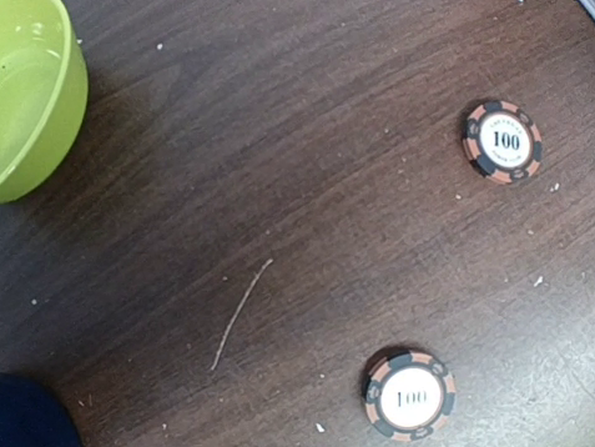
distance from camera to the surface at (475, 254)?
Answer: 17.7 cm
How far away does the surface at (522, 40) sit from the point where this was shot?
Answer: 19.3 cm
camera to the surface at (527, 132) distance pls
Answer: 17.8 cm
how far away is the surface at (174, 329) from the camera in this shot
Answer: 17.7 cm
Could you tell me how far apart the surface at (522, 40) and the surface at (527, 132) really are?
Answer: 6.0 cm
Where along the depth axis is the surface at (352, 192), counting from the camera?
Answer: 18.3 cm
